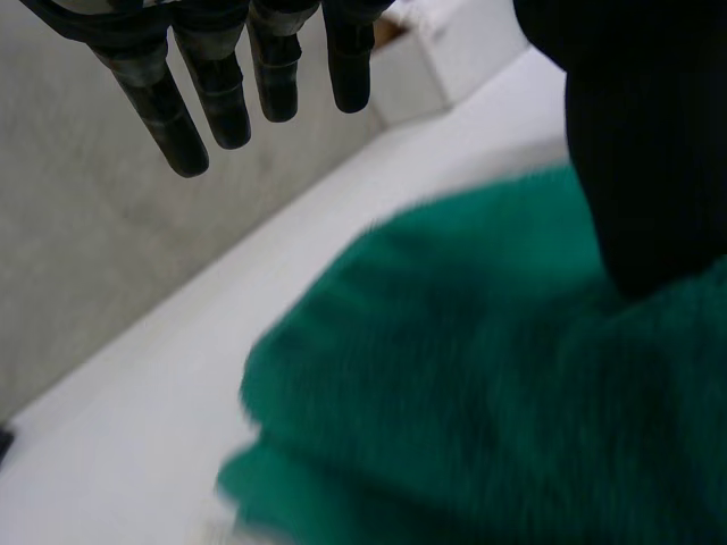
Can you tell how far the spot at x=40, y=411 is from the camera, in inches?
About 19 inches from the camera.
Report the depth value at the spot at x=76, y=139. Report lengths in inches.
About 21 inches from the camera.
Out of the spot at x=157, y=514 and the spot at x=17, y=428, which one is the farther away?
The spot at x=17, y=428, I'd say.
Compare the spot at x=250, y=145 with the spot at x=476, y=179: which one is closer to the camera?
The closer one is the spot at x=476, y=179.
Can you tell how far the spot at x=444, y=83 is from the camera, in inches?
About 24 inches.
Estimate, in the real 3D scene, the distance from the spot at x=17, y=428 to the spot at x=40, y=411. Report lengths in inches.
Looks like 1 inch.
